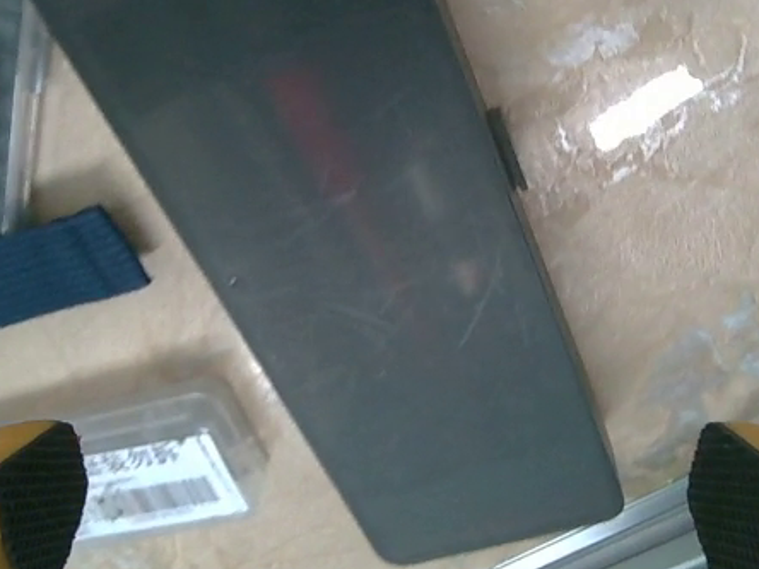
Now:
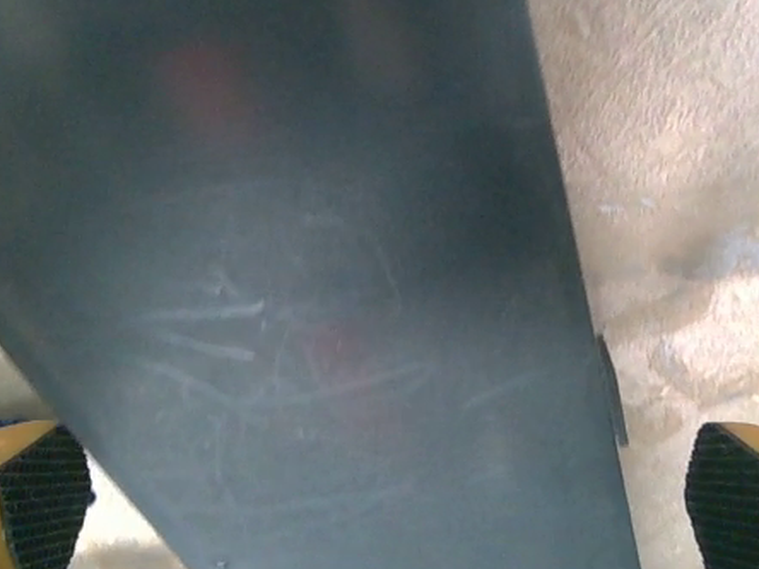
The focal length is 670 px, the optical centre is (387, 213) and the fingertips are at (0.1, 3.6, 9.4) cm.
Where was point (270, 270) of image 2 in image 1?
[246, 32]
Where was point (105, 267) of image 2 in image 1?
[146, 39]
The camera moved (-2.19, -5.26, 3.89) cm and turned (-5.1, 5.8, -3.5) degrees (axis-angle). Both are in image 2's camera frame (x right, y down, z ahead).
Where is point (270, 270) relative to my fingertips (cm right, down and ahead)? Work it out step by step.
Match in image 1: (246, 32)
Lens distortion: small
With the camera's turn undone = (246, 32) rotated by (5.1, -5.8, 3.5) degrees = (182, -51)
Parallax in y = -51 - 270 = -321 px
Pixels from centre = -51 - 213 = -264 px
Depth = (focal length · move down - pixels from centre · move ahead) / parallax = (670 · (-5.26) - (-264) · 3.89) / (-321) = (-3524.2 - (-1026.96)) / (-321) = -2497.24 / (-321) = 7.8 cm
Right of the camera = (x - centre x) · depth / focal length = (270 - 387) · 7.8 / 670 = -1.4 cm
Down from the camera = (y - centre y) · depth / focal length = (270 - 213) · 7.8 / 670 = 0.7 cm
From the fingertips = (right, down, depth) - fingertips = (-1.4, 0.7, 7.8) - (0.1, 3.6, 9.4) = (-1.5, -2.9, -1.6) cm
Is that point where the fingertips would close? no
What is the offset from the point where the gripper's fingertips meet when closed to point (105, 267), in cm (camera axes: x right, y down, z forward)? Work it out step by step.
Match in image 1: (146, 39)
Lens distortion: small
With the camera's turn undone = (146, 39) rotated by (5.1, -5.8, 3.5) degrees = (72, -53)
Parallax in y = -53 - 267 = -320 px
Pixels from centre = -53 - 213 = -266 px
Depth = (focal length · move down - pixels from centre · move ahead) / parallax = (670 · (-5.26) - (-266) · 3.89) / (-320) = (-3524.2 - (-1034.74)) / (-320) = -2489.46 / (-320) = 7.8 cm
Right of the camera = (x - centre x) · depth / focal length = (105 - 387) · 7.8 / 670 = -3.3 cm
Down from the camera = (y - centre y) · depth / focal length = (267 - 213) · 7.8 / 670 = 0.6 cm
From the fingertips = (right, down, depth) - fingertips = (-3.3, 0.6, 7.8) - (0.1, 3.6, 9.4) = (-3.4, -3.0, -1.6) cm
Is that point where the fingertips would close? no
